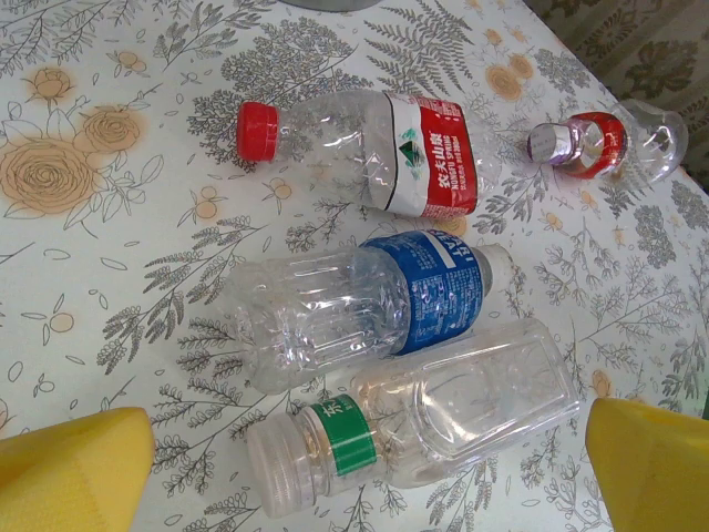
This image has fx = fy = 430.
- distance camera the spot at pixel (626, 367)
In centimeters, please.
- Close to 33.1 centimeters.
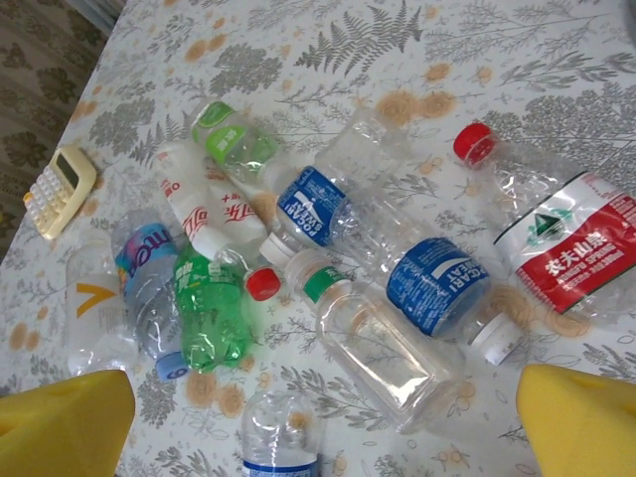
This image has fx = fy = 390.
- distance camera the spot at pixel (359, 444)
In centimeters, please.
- Close to 30.6 centimeters.
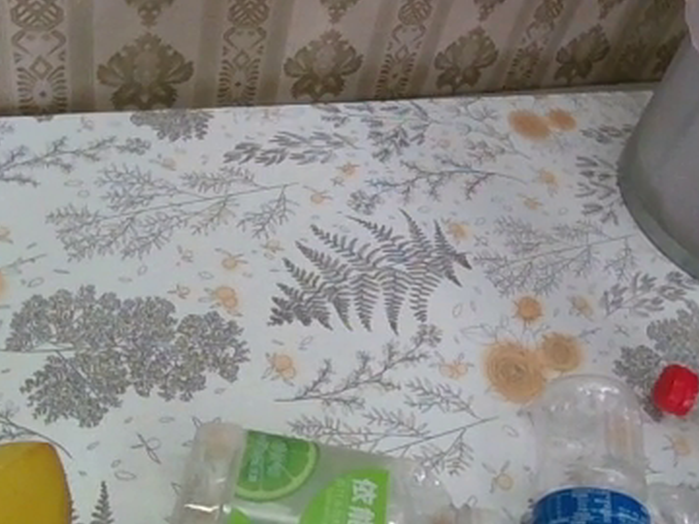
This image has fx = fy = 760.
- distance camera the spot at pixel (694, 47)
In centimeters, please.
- Close to 54.0 centimeters.
